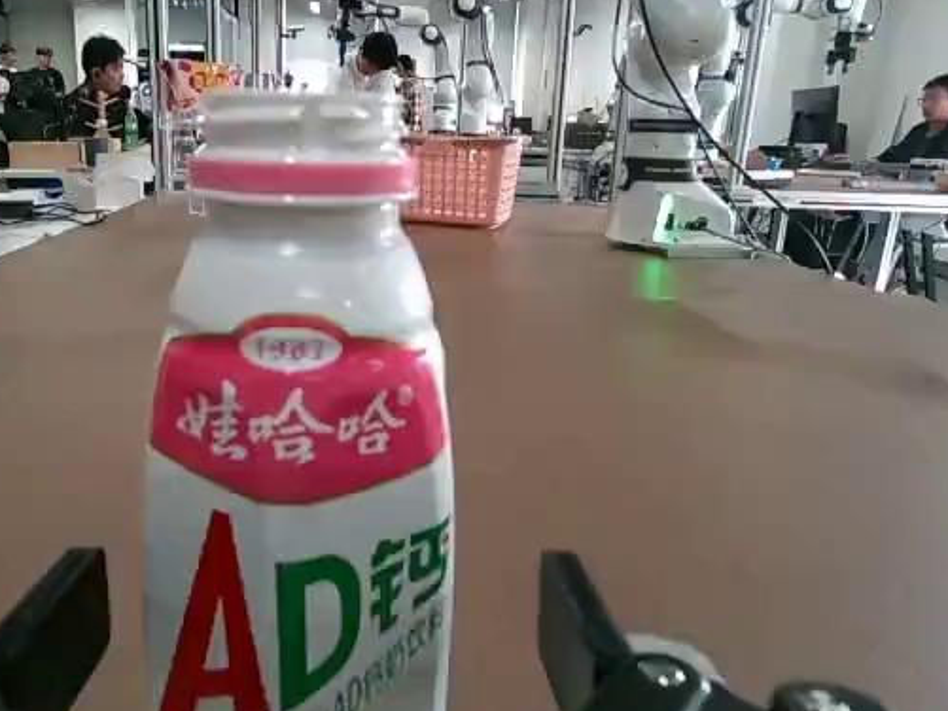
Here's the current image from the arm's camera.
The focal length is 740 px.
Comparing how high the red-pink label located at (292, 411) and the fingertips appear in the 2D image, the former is higher.
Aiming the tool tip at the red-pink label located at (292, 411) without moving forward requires 0.1 inches to the left and 1.6 inches up.
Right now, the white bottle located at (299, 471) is 1.9 inches from the gripper tips.
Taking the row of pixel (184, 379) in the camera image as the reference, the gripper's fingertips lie below it.
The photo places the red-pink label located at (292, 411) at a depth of 4.5 inches.
